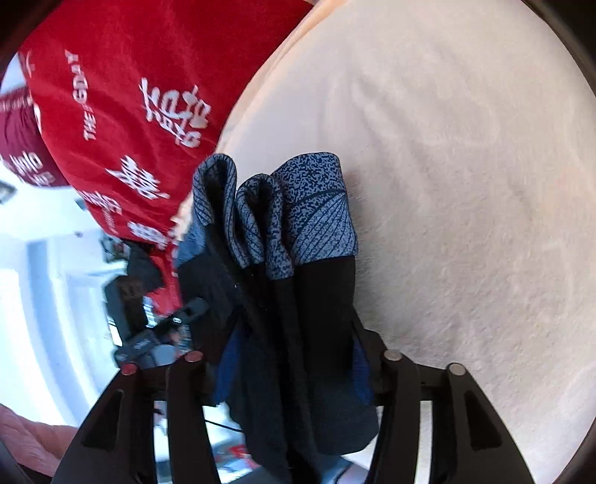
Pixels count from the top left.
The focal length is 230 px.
Query: What's the camera's distance to the spot at <363, 357>?
Result: The distance from the camera to the spot at <363, 357> is 7.7 centimeters.
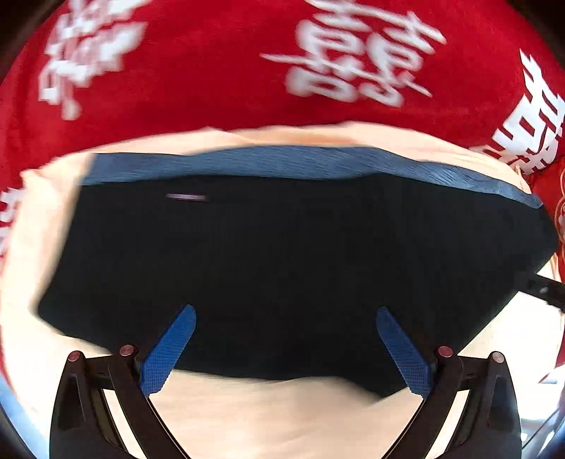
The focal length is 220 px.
Query: What's the camera's distance to the spot at <392, 87>?
Result: The distance from the camera to the spot at <392, 87> is 14.9 centimeters.
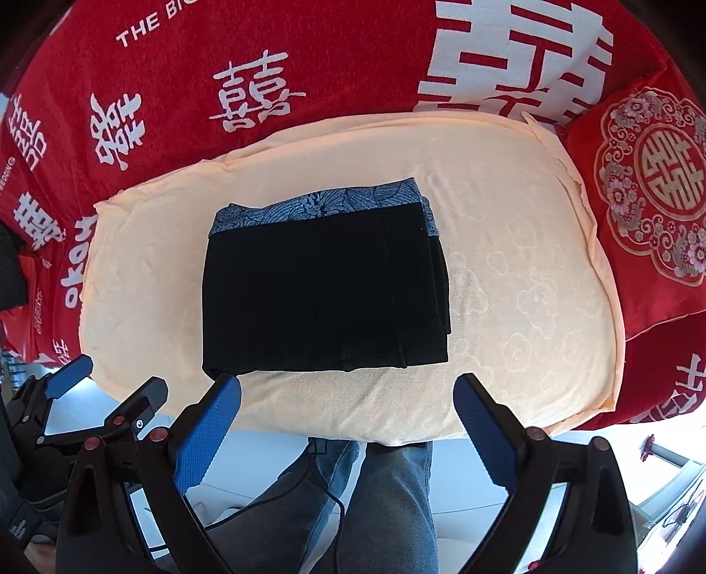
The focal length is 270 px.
Query: What's the camera's distance to the spot at <292, 314>?
Result: The distance from the camera to the spot at <292, 314> is 26.2 centimeters.
